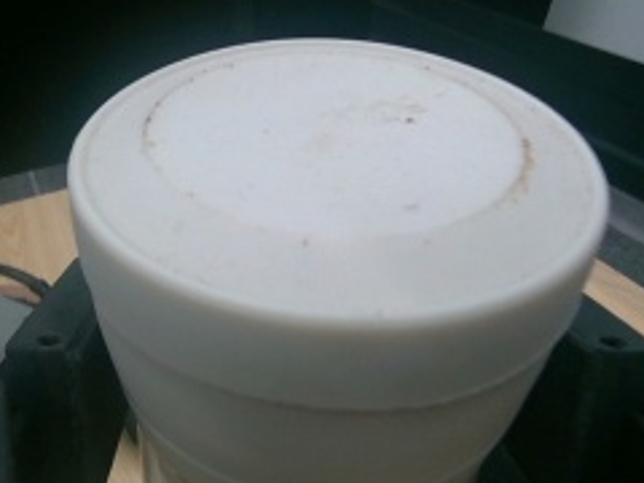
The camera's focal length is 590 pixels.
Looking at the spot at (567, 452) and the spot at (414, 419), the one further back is the spot at (567, 452).
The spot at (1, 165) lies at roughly 1.324 m from the camera.
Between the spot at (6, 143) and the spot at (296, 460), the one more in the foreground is the spot at (296, 460).
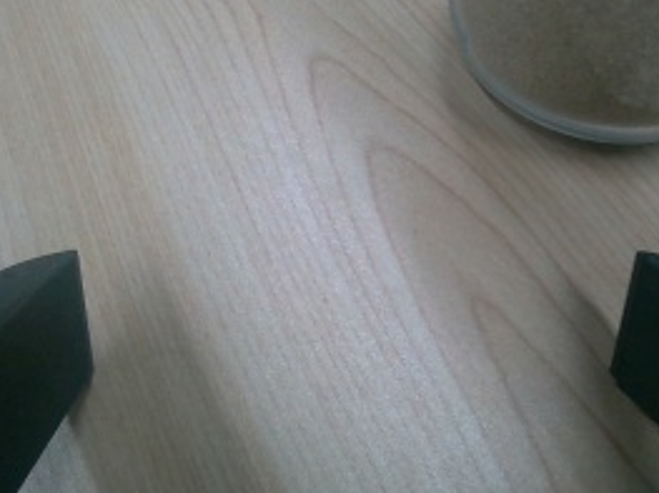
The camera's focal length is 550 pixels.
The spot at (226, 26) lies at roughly 0.196 m from the camera.
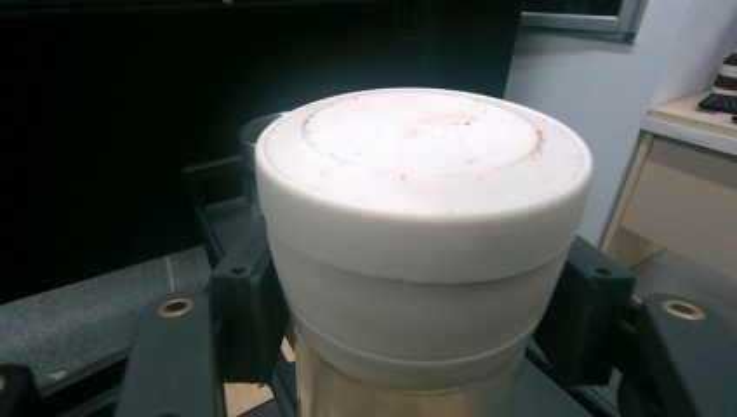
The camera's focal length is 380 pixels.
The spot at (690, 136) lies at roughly 1.013 m from the camera.
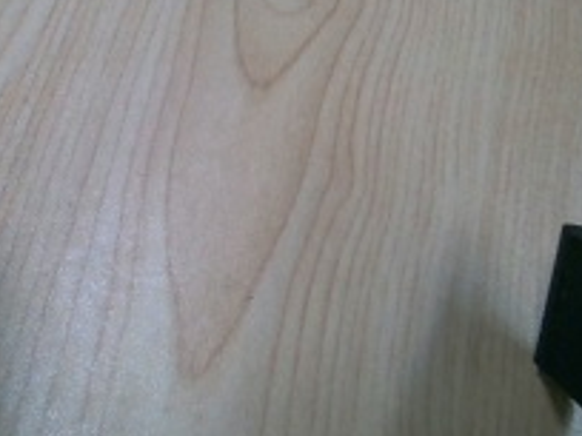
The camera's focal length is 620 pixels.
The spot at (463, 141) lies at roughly 0.174 m from the camera.
